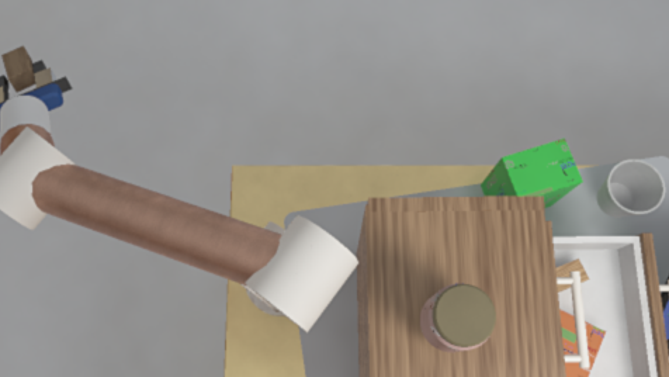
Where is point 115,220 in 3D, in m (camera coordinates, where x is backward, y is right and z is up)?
(-0.789, -0.239, -0.034)

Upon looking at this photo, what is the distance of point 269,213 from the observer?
1175mm

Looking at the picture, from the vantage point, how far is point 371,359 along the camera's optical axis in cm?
77.9

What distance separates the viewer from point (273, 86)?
2.00 metres

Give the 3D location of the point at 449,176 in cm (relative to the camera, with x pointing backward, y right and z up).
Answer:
(-119.0, 18.4, 2.0)

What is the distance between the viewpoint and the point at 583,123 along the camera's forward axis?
1.97m

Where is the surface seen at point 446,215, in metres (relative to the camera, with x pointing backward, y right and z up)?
(-0.816, 0.123, -0.030)

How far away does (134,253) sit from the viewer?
6.177ft

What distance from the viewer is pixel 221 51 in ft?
6.63

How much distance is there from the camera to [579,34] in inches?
80.01

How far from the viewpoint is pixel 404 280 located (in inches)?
31.44

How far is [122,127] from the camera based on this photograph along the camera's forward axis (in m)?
1.97
